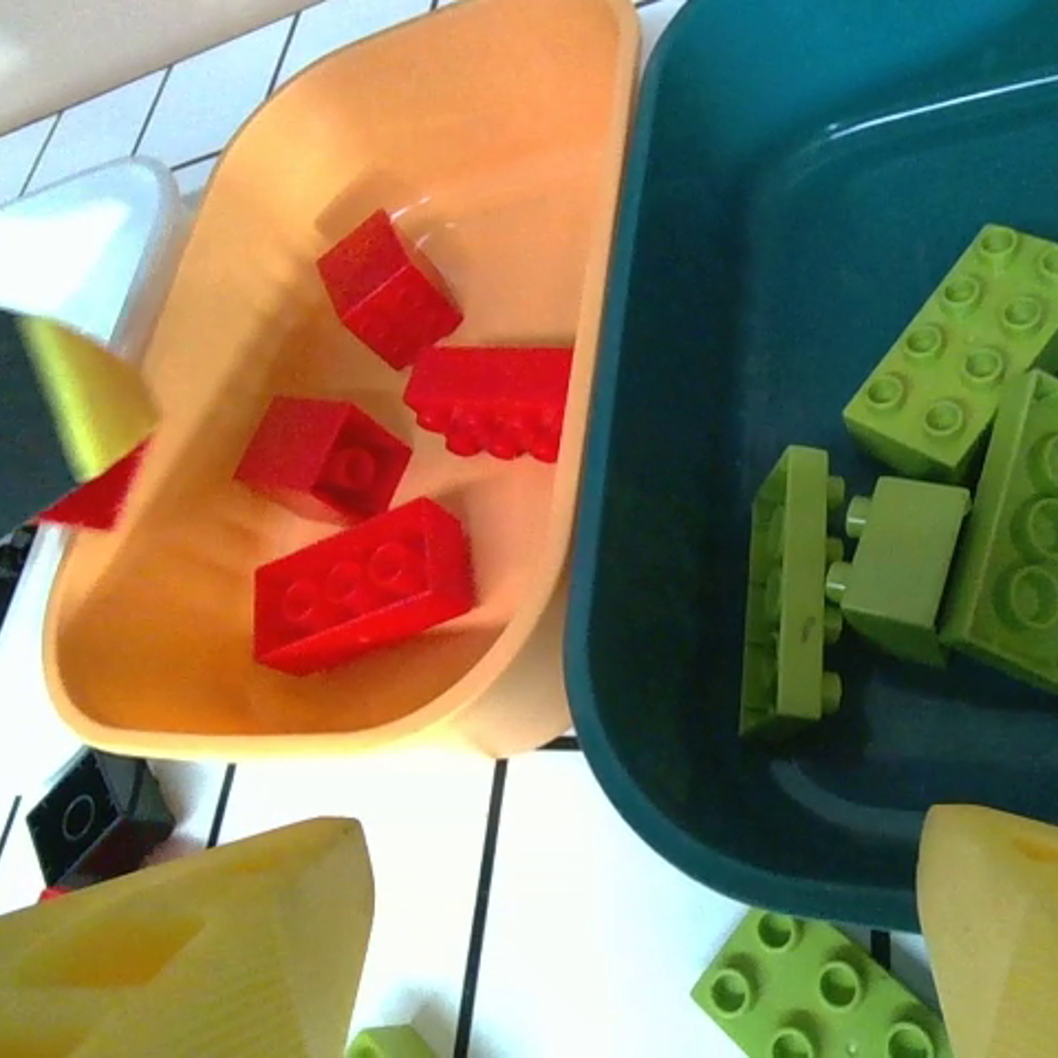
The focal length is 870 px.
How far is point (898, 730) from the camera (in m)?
0.198
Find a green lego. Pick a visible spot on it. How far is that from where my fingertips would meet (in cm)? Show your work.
Where the fingertips would meet: pixel (640, 859), depth ≈ 9.3 cm
Green lego: pixel (821, 1003), depth ≈ 17.2 cm
Ahead = object depth - fingertip depth = 17.2 - 9.3 = 7.9 cm
Right of the fingertips ≈ 3.8 cm
Down from the fingertips ≈ 5.8 cm
Total distance = √(ahead² + right² + down²) = √(7.9² + 3.8² + 5.8²) = 10.5 cm
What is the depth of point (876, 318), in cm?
24.4
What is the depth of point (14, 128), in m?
0.580
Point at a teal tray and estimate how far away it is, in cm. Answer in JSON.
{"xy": [688, 331], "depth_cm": 23.8}
